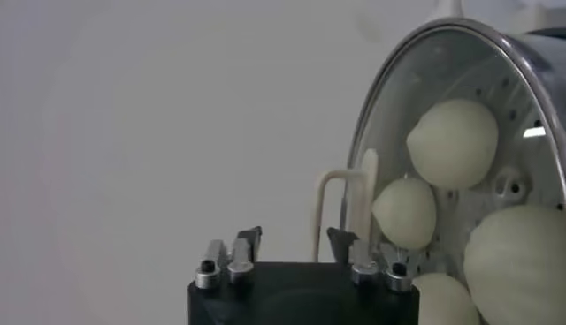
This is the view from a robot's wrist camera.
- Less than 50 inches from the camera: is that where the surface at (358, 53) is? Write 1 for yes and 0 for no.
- 1
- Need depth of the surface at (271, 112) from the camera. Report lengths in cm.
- 57.0 centimetres
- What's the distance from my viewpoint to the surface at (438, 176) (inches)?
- 9.9 inches
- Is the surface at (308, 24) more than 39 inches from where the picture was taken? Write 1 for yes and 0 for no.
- 0
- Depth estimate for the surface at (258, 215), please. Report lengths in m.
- 0.556 metres
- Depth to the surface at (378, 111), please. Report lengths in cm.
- 31.2 centimetres
